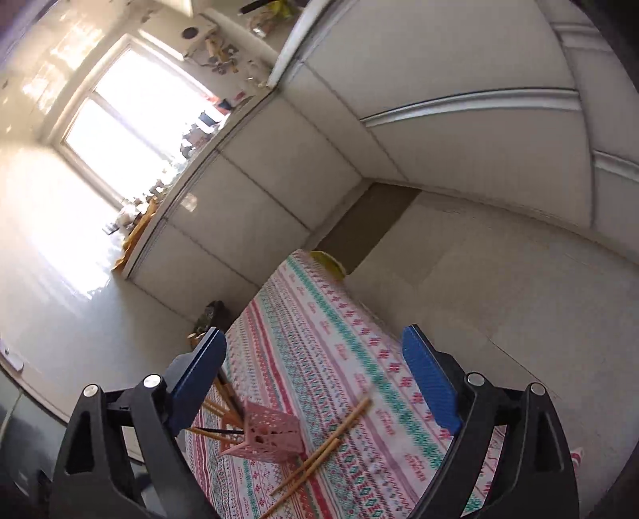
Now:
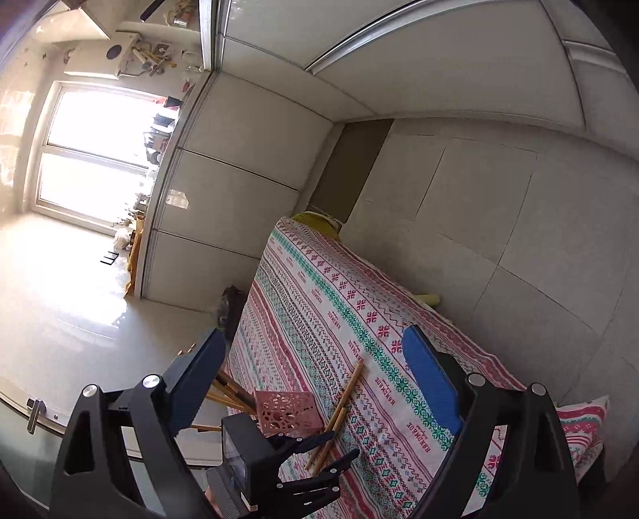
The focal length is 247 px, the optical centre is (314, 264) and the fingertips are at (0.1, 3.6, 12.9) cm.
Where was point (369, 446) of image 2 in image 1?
[356, 475]
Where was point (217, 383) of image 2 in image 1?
[217, 382]
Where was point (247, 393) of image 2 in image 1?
[238, 400]
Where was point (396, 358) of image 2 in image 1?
[404, 392]
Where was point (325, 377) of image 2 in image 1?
[318, 404]
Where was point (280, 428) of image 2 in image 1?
[264, 444]
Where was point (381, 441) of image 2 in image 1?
[371, 470]
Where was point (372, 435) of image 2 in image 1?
[362, 465]
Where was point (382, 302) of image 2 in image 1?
[393, 343]
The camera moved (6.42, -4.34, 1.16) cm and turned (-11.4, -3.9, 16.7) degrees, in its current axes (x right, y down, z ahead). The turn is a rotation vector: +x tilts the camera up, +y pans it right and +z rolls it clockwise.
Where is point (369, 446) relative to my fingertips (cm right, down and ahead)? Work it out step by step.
Same point in image 1: (356, 475)
Lens distortion: too large to triangulate
Depth ≈ 24.2 cm
Right of the camera ≈ 6.8 cm
Down from the camera ≈ 22.8 cm
From the fingertips = (right, down, depth) - fingertips = (6.8, 22.8, 24.2) - (0.1, 3.6, 12.9) = (6.7, 19.2, 11.3) cm
Would closing now pinch that exact spot? no
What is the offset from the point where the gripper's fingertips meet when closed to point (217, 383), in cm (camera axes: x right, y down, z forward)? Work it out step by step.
Same point in image 1: (217, 382)
Lens distortion: too large to triangulate
Depth ≈ 28.1 cm
Right of the camera ≈ -12.9 cm
Down from the camera ≈ 15.8 cm
From the fingertips = (right, down, depth) - fingertips = (-12.9, 15.8, 28.1) - (0.1, 3.6, 12.9) = (-13.0, 12.2, 15.2) cm
Would closing now pinch that exact spot? no
